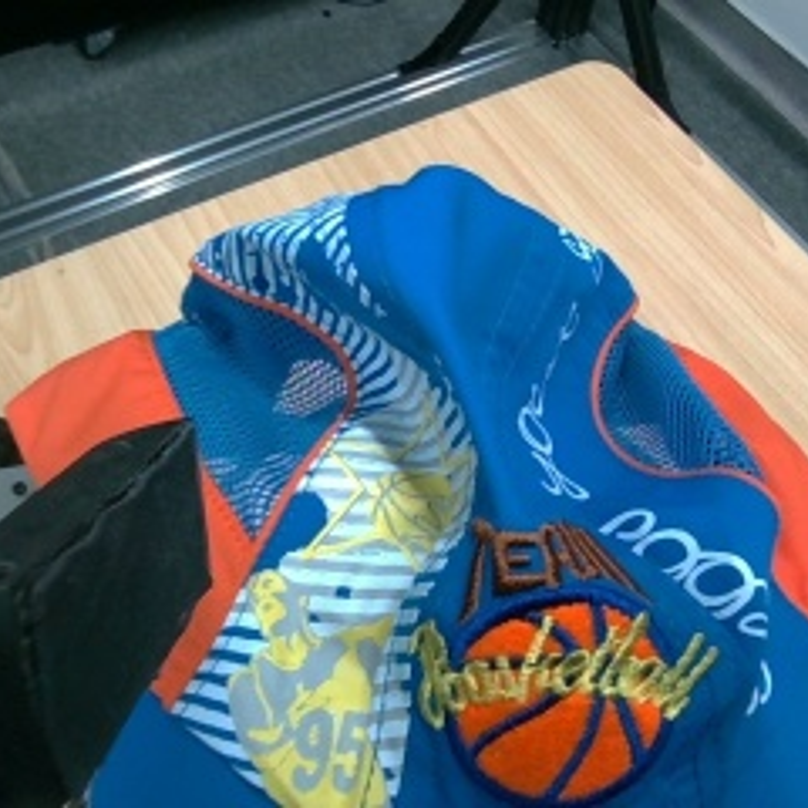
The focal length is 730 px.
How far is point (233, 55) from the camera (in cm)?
146.1
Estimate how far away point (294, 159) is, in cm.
135.2
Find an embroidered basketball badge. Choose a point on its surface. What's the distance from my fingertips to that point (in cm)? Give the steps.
Where the fingertips would meet: at (514, 446), depth: about 11.2 cm
Embroidered basketball badge: at (553, 681), depth: about 9.9 cm
Ahead = object depth - fingertip depth = 9.9 - 11.2 = -1.3 cm
Right of the fingertips: about 0.4 cm
Down from the fingertips: about 3.1 cm
Total distance = sqrt(ahead^2 + right^2 + down^2) = sqrt((-1.3)^2 + 0.4^2 + 3.1^2) = 3.4 cm
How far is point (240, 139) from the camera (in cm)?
135.5
